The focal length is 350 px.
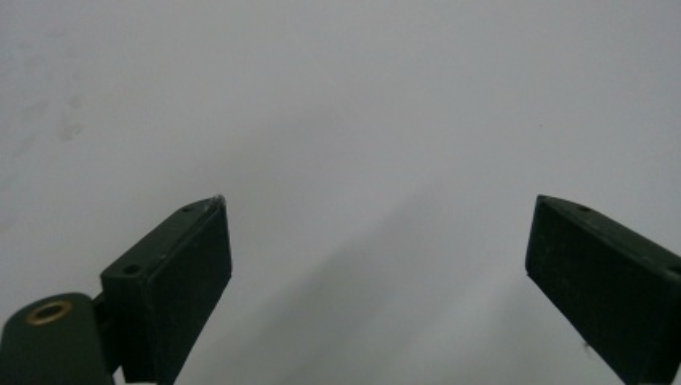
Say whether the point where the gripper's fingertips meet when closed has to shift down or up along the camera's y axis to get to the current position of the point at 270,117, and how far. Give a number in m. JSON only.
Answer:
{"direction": "up", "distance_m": 0.048}

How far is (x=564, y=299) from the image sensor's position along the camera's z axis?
0.281 ft

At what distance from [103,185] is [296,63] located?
124 mm

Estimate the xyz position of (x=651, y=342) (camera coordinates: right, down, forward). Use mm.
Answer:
(57, 28, 64)

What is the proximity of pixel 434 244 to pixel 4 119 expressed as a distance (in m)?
0.237

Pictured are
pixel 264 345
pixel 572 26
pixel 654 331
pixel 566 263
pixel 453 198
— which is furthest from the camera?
pixel 572 26

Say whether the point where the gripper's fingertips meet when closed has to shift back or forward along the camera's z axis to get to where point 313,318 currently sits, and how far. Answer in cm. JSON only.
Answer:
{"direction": "forward", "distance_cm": 2.3}

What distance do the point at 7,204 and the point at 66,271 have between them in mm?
52

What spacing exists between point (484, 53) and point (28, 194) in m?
0.258

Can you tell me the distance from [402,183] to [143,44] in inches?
7.38

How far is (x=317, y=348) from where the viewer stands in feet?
0.428

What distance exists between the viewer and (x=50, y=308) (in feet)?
0.202

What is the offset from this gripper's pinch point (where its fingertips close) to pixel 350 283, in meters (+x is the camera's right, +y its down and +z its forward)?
(-0.005, 0.030, 0.030)

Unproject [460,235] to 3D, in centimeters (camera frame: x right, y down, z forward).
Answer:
(5.3, 1.9, 15.4)

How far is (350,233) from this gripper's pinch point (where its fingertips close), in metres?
0.043

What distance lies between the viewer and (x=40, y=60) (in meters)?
0.214

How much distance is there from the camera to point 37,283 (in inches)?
5.71

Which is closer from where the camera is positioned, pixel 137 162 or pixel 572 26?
pixel 137 162

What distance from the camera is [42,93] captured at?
199mm

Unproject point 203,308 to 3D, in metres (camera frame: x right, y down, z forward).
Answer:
(-0.032, 0.027, 0.080)

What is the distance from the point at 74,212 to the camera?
0.530 feet

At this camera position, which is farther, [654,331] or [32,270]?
[32,270]

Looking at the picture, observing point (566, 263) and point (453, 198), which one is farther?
point (453, 198)

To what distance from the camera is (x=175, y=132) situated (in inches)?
7.28

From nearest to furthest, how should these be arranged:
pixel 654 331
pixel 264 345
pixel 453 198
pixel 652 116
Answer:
pixel 654 331, pixel 264 345, pixel 453 198, pixel 652 116

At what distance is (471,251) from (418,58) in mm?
124

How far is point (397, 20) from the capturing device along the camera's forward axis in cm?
23.1
